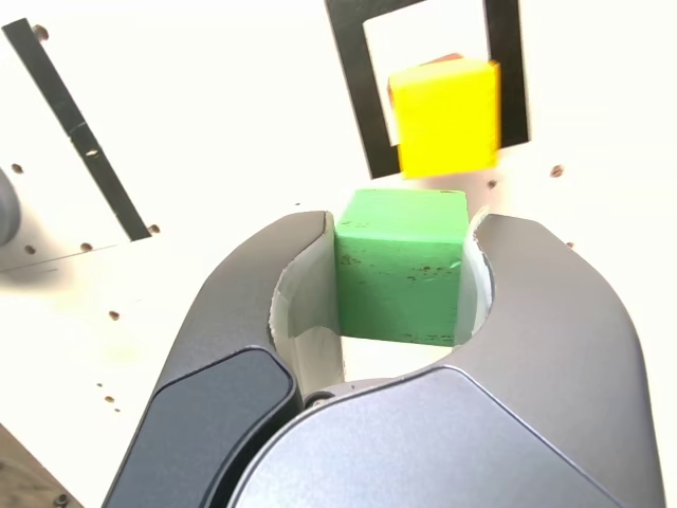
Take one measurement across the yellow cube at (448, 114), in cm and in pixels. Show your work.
Real size ≈ 4.2 cm
Edge pixels: (394, 121), (499, 108)
Size in pixels = √((499 − 394)² + (121 − 108)²) = 106 px
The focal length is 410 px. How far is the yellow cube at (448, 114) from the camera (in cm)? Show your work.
Depth = focal length × real size ÷ size in pixels = 410 × 4.2 ÷ 106 = 16.2 cm
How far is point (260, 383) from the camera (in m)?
0.069
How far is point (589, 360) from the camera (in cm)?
6.3
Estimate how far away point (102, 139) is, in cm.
27.4
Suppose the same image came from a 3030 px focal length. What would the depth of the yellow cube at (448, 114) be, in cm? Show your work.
Depth = focal length × real size ÷ size in pixels = 3030 × 4.2 ÷ 106 = 120.1 cm
